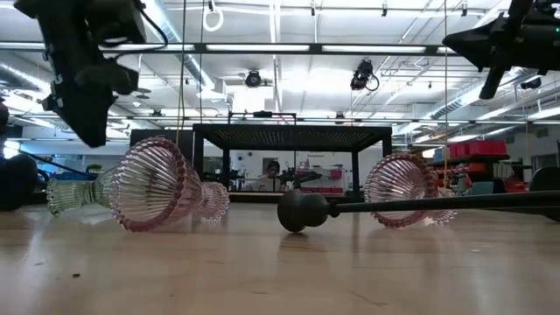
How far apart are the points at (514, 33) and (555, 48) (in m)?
0.05
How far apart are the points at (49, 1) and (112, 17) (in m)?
0.08
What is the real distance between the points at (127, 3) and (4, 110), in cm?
23.9
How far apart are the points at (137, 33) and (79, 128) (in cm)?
16.7
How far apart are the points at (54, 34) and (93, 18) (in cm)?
5.4
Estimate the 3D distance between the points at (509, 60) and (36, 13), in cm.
68.6
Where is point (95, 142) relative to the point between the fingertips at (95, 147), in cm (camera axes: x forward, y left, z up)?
-1.6, -1.1, 0.7
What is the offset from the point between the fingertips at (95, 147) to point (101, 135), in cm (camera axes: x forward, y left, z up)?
-1.3, -1.6, 1.8
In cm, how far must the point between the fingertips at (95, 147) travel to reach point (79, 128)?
3.8
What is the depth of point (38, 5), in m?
0.39
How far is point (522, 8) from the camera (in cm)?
35.7
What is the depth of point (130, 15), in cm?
40.6
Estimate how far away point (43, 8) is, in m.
0.39
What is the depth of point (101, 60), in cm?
42.3
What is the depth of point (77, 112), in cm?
38.9
